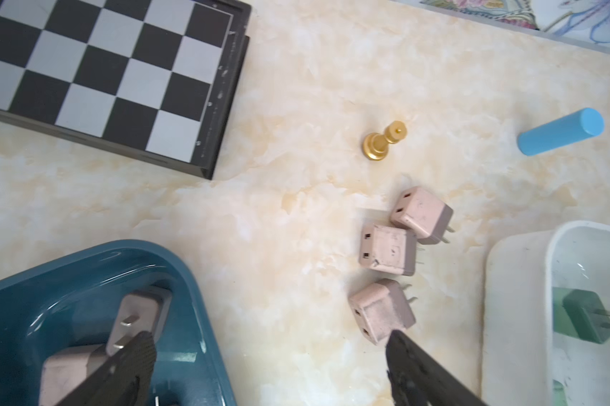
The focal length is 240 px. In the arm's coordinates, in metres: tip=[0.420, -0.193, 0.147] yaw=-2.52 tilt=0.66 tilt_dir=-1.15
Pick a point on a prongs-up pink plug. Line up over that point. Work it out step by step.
Prongs-up pink plug: at (139, 315)
Going straight down, the gripper lands at: (250, 293)
Offset right in the image: about -0.081 m
Offset up in the image: about -0.007 m
Image right, in the arm's axes = (cos(yaw), sin(yaw)) = (cos(-2.52), sin(-2.52)) = (-0.813, -0.582)
Image up, in the arm's axes = (-sin(yaw), cos(yaw)) = (0.582, -0.813)
Move = offset right * image right + offset up * image up = -0.081 * (-0.813, -0.582) + (-0.007) * (0.582, -0.813) = (0.062, 0.053) m
Goal = tip + move = (0.420, -0.193) + (0.062, 0.053) = (0.482, -0.140) m
Length of the move = sqrt(0.062^2 + 0.053^2) = 0.082 m
Lined up to begin with (within 0.02 m)? 0.082 >= 0.02, so no
